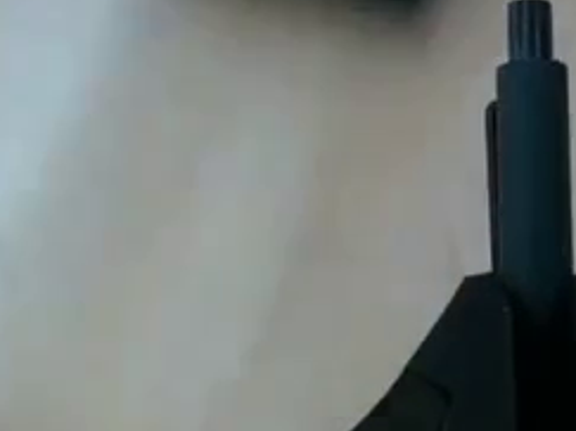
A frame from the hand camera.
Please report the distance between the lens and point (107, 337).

0.189 m

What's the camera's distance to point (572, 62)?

0.141 m

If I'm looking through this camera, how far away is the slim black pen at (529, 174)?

0.095 m

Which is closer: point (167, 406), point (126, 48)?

Point (167, 406)

